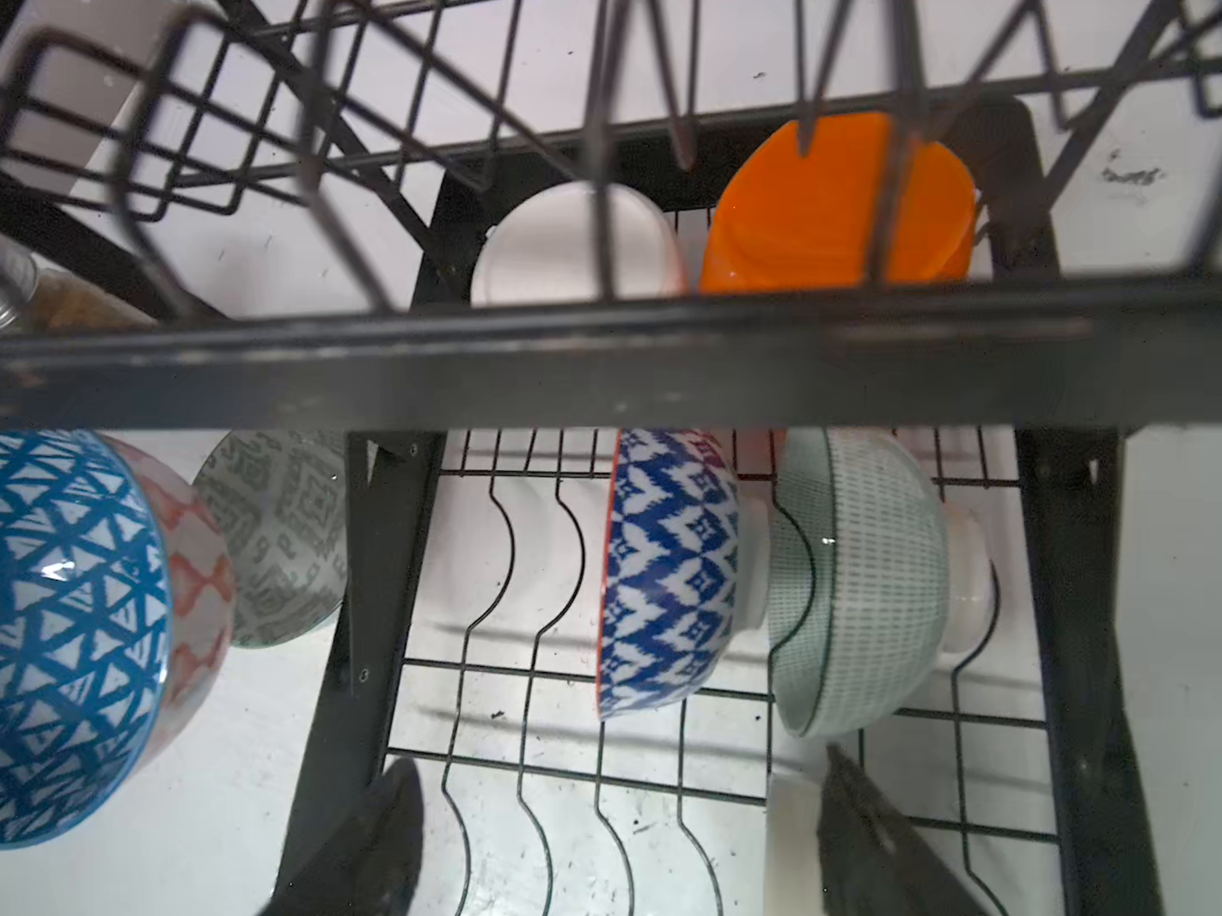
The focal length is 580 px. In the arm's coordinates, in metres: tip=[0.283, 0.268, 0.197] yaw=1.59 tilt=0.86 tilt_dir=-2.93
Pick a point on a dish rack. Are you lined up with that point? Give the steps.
Dish rack: at (474, 375)
Where the gripper would land if lowered straight down: (704, 727)
Error right in the picture ≈ 0.000 m
Error up in the picture ≈ 0.040 m
Picture right, in the arm's axes = (cos(yaw), sin(yaw)) = (cos(1.59), sin(1.59)) = (-0.019, 1.000)
Picture up, in the arm's axes = (-sin(yaw), cos(yaw)) = (-1.000, -0.019)
Move = error right × picture right + error up × picture up = 0.000 × (-0.019, 1.000) + 0.040 × (-1.000, -0.019) = (-0.040, -0.001) m
New position = tip + move = (0.283, 0.268) + (-0.040, -0.001) = (0.243, 0.267) m
Length of the move = √((-0.040)² + (-0.001)²) = 0.040 m
Lined up (within 0.02 m)? 0.040 ≥ 0.02, so no
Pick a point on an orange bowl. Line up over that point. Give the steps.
Orange bowl: at (795, 208)
Where the gripper would land if lowered straight down: (704, 727)
Error right in the picture ≈ 0.052 m
Error up in the picture ≈ 0.175 m
Picture right, in the arm's axes = (cos(yaw), sin(yaw)) = (cos(1.59), sin(1.59)) = (-0.019, 1.000)
Picture up, in the arm's axes = (-sin(yaw), cos(yaw)) = (-1.000, -0.019)
Move = error right × picture right + error up × picture up = 0.052 × (-0.019, 1.000) + 0.175 × (-1.000, -0.019) = (-0.176, 0.049) m
New position = tip + move = (0.283, 0.268) + (-0.176, 0.049) = (0.107, 0.317) m
Length of the move = √((-0.176)² + 0.049²) = 0.183 m
Lined up to begin with (within 0.02 m)? 0.183 ≥ 0.02, so no
